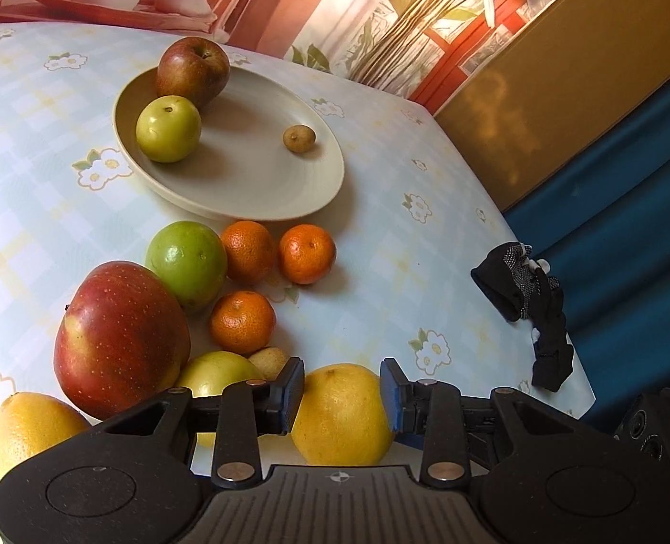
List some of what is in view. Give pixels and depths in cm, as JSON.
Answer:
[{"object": "large yellow lemon", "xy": [343, 415], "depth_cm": 14.6}, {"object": "small brown fruit", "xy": [299, 139], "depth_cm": 29.4}, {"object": "cream plate", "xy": [252, 189], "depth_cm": 25.9}, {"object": "black glove", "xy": [529, 308], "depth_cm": 38.8}, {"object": "red-brown apple", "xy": [193, 72], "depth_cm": 22.1}, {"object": "big red apple", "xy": [121, 337], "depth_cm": 11.0}]

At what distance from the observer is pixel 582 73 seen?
0.549 metres

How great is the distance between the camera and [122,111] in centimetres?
20.2

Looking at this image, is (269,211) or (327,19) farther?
(327,19)

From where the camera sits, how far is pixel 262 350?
0.183 metres

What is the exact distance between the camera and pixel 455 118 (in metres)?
0.739

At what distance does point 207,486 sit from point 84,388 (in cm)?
8.2

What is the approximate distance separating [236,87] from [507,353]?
1.257 ft

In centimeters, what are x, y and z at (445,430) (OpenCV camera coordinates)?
(2.5, 3.6, 7.4)

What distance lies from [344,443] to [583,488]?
11.2 cm

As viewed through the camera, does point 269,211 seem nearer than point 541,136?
Yes

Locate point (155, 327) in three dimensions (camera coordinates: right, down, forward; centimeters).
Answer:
(-6.9, 2.1, 12.4)

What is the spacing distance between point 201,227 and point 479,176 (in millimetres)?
800

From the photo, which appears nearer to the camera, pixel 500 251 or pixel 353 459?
pixel 353 459

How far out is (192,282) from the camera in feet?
0.532

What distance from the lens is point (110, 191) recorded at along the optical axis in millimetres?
195

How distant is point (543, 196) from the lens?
751 millimetres

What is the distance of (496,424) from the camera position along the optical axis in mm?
82
